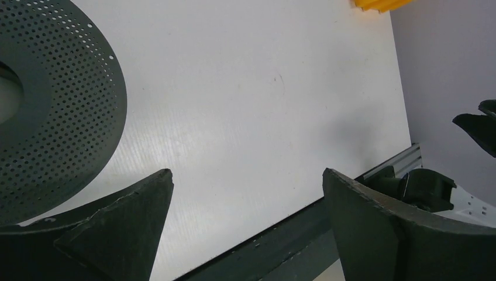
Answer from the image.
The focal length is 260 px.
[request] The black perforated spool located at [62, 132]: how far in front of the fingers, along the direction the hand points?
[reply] around 5.3 centimeters
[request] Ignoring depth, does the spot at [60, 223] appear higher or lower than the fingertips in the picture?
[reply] lower
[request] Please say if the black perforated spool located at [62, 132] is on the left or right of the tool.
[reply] left
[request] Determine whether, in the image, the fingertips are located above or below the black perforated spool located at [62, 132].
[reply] below
